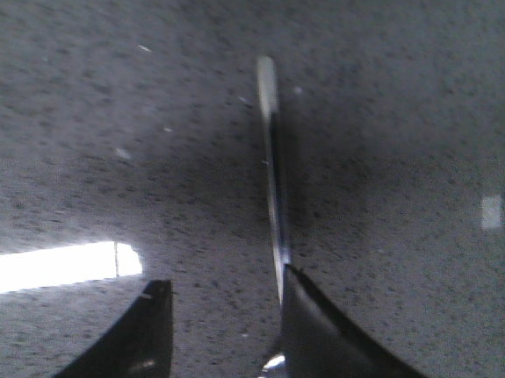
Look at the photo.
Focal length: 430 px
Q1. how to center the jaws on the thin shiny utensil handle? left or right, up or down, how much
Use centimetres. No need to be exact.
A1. 2 centimeters right and 5 centimeters up should do it.

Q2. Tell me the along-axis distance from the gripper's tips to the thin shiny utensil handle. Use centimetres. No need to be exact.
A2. Approx. 12 centimeters.

